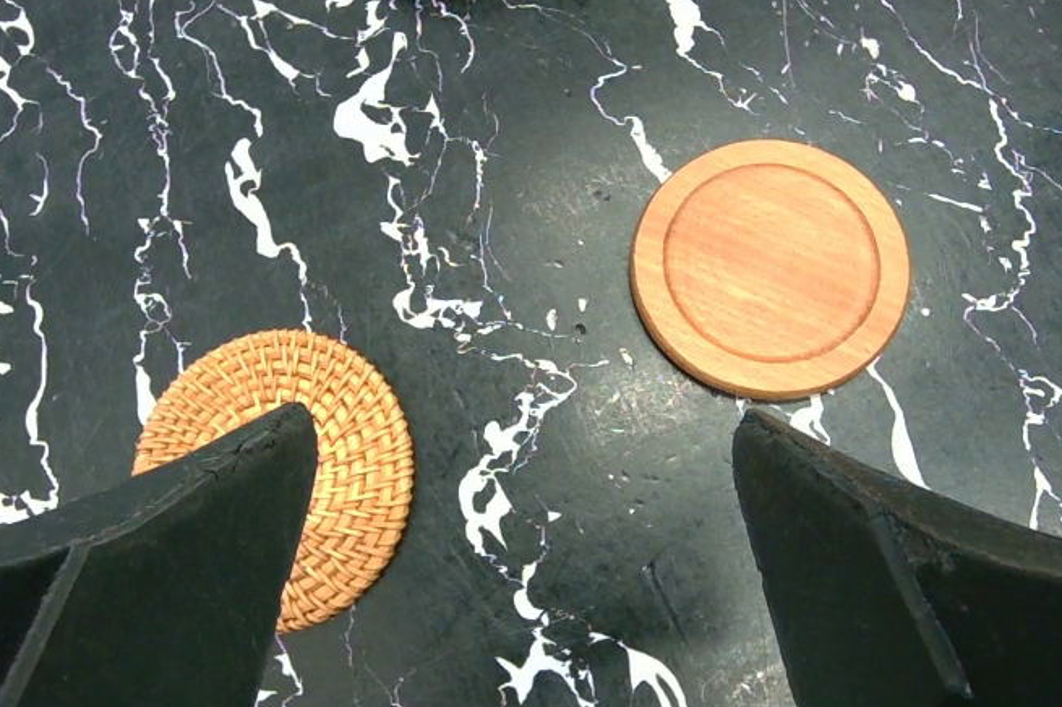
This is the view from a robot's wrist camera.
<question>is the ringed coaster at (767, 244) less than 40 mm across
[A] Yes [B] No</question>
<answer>B</answer>
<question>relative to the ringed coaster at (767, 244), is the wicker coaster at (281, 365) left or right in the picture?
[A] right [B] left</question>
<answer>B</answer>
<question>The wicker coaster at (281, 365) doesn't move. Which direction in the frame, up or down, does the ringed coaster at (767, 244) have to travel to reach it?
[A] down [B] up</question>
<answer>A</answer>
